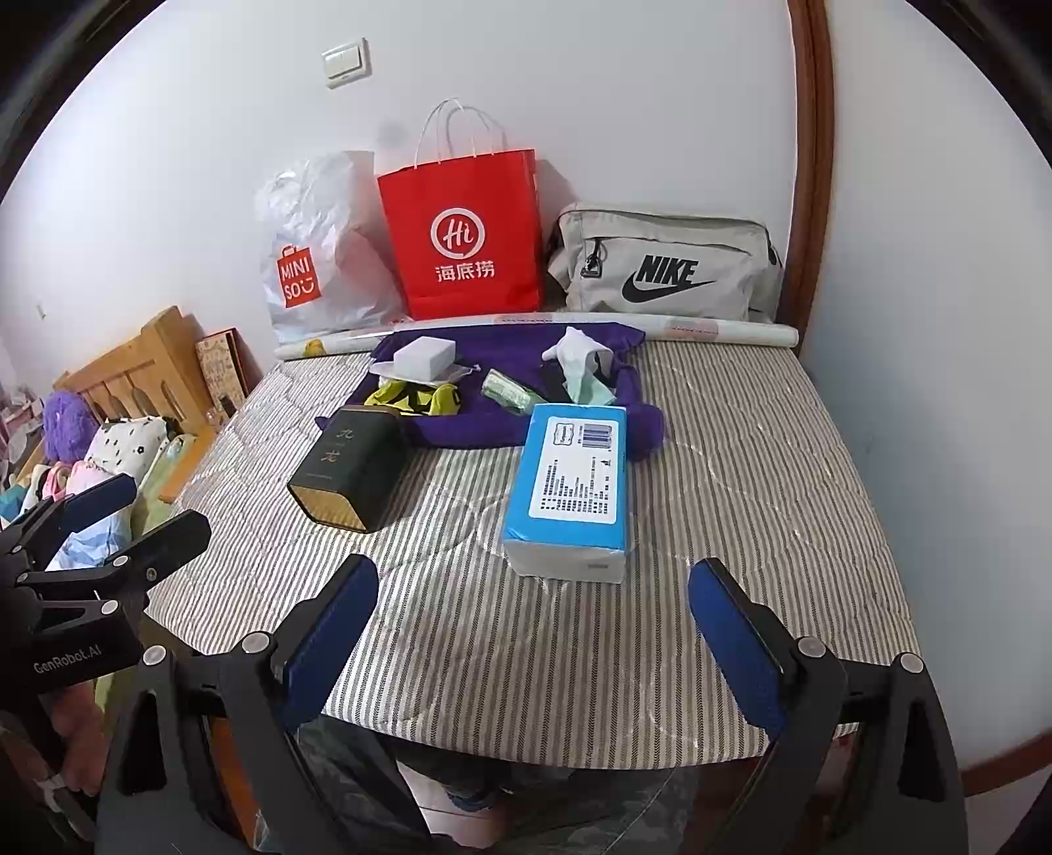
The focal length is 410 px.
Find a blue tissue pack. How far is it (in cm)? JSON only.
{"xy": [567, 509], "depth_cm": 29.5}
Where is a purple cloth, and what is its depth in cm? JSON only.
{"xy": [513, 348], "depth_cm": 56.1}
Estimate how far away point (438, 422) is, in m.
0.420
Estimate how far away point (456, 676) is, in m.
0.266
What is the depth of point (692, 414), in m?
0.452
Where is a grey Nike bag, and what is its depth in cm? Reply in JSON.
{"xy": [644, 262], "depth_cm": 53.1}
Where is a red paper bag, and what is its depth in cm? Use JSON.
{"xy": [461, 218], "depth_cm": 53.0}
